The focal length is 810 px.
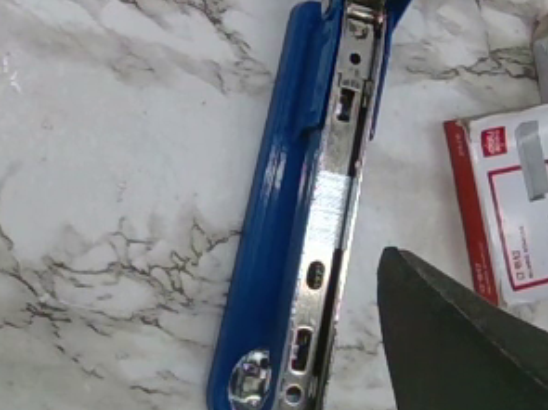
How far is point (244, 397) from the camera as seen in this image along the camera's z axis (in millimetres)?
268

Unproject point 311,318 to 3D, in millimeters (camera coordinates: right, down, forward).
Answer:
(11, 35, 256)

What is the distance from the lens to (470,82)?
305 mm

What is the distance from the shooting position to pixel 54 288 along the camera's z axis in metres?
0.257

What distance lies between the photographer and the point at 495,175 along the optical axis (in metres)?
0.290

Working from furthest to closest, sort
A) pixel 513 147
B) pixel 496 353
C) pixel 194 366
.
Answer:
pixel 513 147, pixel 194 366, pixel 496 353

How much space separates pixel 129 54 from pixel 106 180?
0.043m

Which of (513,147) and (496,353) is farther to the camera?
(513,147)

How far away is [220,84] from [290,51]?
0.087 ft

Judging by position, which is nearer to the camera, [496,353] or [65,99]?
[496,353]

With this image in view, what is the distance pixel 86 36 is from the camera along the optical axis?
0.260 m

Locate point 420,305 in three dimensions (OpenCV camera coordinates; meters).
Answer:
(0.022, 0.015, 0.126)

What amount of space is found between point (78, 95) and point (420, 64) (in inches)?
4.92

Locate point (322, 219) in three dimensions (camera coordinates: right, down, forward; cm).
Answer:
(1.4, 0.4, 25.5)

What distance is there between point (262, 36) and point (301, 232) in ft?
0.239

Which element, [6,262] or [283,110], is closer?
[6,262]

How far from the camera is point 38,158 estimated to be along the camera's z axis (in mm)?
255

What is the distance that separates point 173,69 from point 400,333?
158mm

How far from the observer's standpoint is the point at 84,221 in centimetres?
26.0

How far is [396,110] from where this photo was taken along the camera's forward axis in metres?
0.295

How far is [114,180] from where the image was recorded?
0.263 metres

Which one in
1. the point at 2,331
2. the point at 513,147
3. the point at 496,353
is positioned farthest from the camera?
the point at 513,147

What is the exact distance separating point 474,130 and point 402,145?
2.6 centimetres
